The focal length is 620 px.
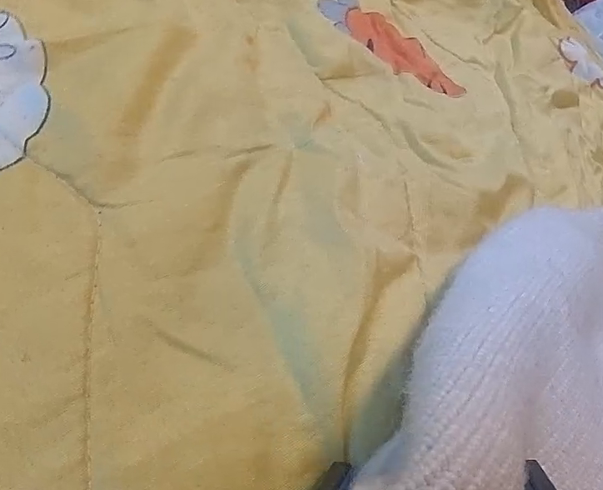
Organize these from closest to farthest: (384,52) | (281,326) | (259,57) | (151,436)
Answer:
(151,436) → (281,326) → (259,57) → (384,52)

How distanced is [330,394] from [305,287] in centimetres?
3.3

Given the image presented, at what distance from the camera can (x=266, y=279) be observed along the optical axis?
0.571 ft

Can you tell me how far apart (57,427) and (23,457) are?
1.1 centimetres

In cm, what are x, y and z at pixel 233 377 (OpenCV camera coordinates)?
(-1.7, 3.2, 15.2)

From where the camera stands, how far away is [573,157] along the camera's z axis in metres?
0.361

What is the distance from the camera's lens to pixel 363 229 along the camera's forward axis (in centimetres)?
20.7

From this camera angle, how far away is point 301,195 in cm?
20.0

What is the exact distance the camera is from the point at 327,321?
6.95 inches

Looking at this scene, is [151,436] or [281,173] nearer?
[151,436]

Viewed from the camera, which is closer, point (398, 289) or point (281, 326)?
point (281, 326)

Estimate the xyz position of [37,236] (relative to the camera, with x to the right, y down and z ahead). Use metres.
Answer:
(-0.065, -0.004, 0.143)

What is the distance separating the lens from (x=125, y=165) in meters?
0.168

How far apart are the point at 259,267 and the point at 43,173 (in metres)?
0.066

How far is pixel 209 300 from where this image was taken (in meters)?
0.161

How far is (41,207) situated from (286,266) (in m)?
0.072

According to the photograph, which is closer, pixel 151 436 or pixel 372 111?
pixel 151 436

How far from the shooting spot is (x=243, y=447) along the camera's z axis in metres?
0.142

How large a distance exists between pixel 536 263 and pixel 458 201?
62 mm

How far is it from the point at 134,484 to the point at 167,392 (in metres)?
0.024

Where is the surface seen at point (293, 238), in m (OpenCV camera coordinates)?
(-0.002, -0.002, 0.188)

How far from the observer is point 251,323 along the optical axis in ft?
0.538

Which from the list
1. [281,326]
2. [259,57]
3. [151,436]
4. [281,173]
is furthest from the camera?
[259,57]
